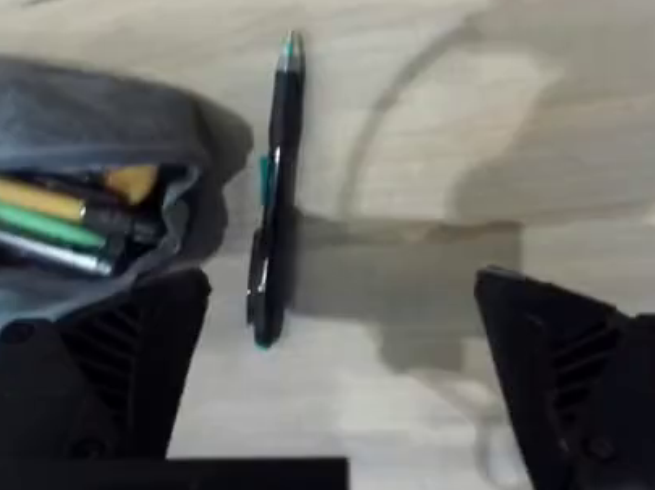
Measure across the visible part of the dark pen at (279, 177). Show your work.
Physical size ~ 14.4 cm
Endpoints: (262, 346), (295, 31)
Apparent size = sqrt((295 - 262)**2 + (346 - 31)**2) = 317 px
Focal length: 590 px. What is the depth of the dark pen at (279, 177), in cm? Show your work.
Depth = focal length * physical size / apparent size = 590 * 14.4 / 317 = 26.8 cm
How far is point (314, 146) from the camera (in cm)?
26.5
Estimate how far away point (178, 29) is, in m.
0.271
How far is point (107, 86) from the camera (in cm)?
25.0
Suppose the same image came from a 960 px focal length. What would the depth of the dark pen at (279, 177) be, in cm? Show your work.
Depth = focal length * physical size / apparent size = 960 * 14.4 / 317 = 43.6 cm
